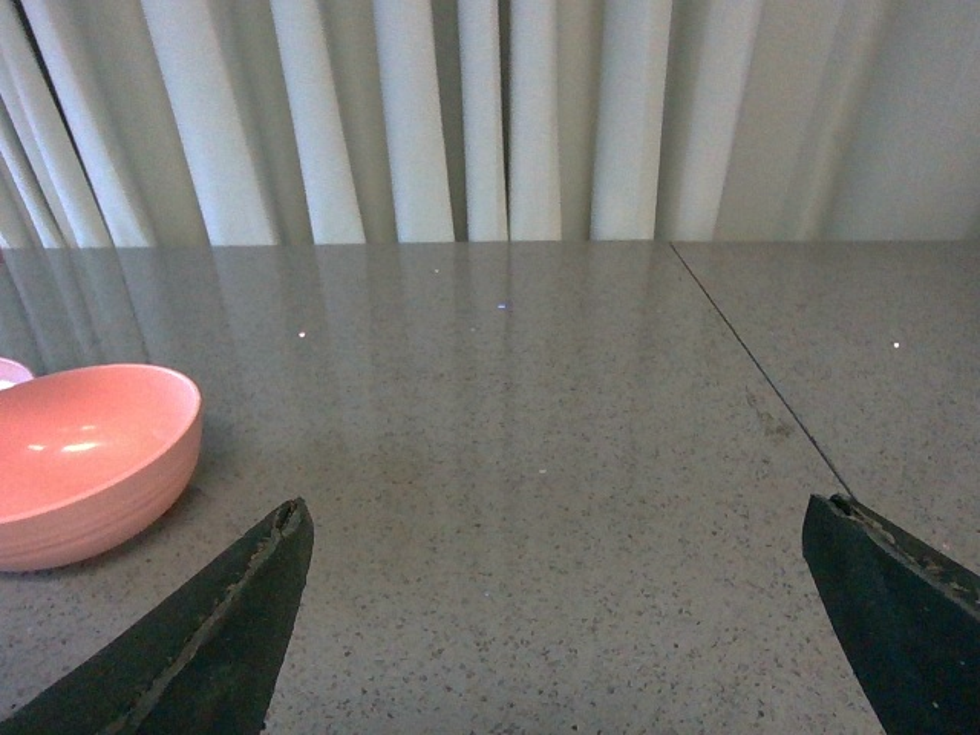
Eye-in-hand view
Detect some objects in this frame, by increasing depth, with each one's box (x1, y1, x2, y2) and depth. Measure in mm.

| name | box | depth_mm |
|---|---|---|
| pink bowl | [0, 364, 202, 571] | 352 |
| pink bowl | [0, 357, 34, 390] | 421 |
| white curtain | [0, 0, 980, 248] | 672 |

